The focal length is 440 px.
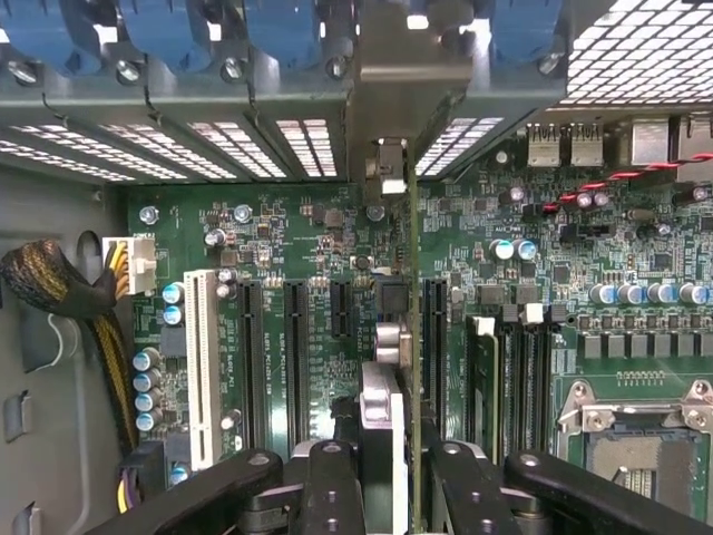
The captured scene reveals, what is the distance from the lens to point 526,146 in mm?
180

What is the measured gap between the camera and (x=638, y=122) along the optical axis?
6.52 inches

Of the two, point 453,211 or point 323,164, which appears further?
point 453,211

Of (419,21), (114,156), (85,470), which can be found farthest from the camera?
(85,470)

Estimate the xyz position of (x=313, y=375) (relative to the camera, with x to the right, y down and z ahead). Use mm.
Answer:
(-19, 46, 199)

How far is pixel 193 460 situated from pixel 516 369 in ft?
0.48

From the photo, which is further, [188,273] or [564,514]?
[188,273]

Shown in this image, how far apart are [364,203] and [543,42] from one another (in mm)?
122

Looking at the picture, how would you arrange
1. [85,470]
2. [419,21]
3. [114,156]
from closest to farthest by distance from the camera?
1. [419,21]
2. [114,156]
3. [85,470]

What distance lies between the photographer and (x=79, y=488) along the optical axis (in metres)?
0.17

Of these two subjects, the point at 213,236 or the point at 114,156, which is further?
the point at 213,236

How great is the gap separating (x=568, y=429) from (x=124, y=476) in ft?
0.63

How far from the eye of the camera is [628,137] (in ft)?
0.55

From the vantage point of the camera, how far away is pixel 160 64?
84mm

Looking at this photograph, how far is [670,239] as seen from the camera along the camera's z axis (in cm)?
19.6

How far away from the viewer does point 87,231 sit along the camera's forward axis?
18.0 cm

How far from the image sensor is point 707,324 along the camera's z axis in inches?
7.81

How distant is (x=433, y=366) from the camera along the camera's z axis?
0.20 meters

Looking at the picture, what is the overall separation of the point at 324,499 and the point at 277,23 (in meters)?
0.09

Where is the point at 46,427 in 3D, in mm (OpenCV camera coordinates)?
(-109, 55, 153)

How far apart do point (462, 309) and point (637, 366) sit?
0.280 feet

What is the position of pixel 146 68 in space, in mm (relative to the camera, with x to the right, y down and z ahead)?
(-41, -40, 85)

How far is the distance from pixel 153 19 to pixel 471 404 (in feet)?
0.60
